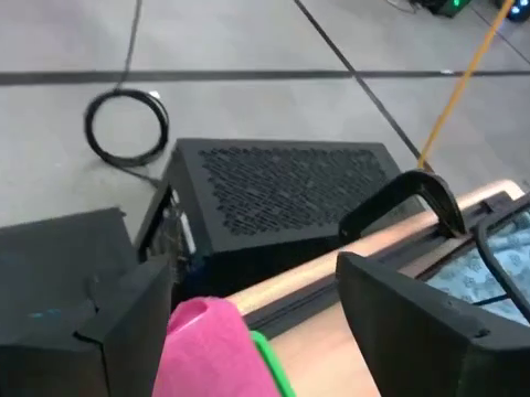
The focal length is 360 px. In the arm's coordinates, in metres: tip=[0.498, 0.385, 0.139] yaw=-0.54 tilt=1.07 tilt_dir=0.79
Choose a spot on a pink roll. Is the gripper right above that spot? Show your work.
Pink roll: at (211, 344)
Spot straight below the gripper: (179, 337)
Error right in the picture ≈ 0.014 m
Error up in the picture ≈ -0.002 m
Picture right, in the arm's axes = (cos(yaw), sin(yaw)) = (cos(-0.54), sin(-0.54)) = (0.858, -0.514)
Picture up, in the arm's axes = (-sin(yaw), cos(yaw)) = (0.514, 0.858)
Move = error right * picture right + error up * picture up = 0.014 * (0.858, -0.514) + (-0.002) * (0.514, 0.858) = (0.011, -0.009) m
New position = tip + move = (0.498, 0.385) + (0.011, -0.009) = (0.509, 0.376) m
Length of the move = sqrt(0.011^2 + (-0.009)^2) = 0.014 m
Lined up (within 0.02 m)? 0.014 < 0.02, so yes
